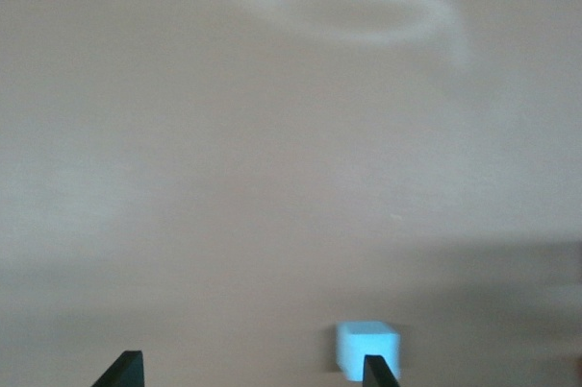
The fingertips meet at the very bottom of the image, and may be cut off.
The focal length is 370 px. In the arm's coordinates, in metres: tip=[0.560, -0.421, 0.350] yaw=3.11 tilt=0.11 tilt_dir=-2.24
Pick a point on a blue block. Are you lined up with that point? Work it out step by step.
Blue block: at (358, 338)
Going straight down, the gripper lands at: (254, 279)
Gap right in the picture ≈ 0.128 m
Gap up in the picture ≈ -0.070 m
Picture right, in the arm's axes = (cos(yaw), sin(yaw)) = (cos(3.11), sin(3.11)) = (-1.000, 0.032)
Picture up, in the arm's axes = (-sin(yaw), cos(yaw)) = (-0.032, -1.000)
Move = gap right × picture right + gap up × picture up = 0.128 × (-1.000, 0.032) + (-0.070) × (-0.032, -1.000) = (-0.126, 0.074) m
Target = tip + move = (0.560, -0.421) + (-0.126, 0.074) = (0.434, -0.347) m
Length of the move = √((-0.126)² + 0.074²) = 0.146 m
Lined up (within 0.02 m)? 0.146 ≥ 0.02, so no
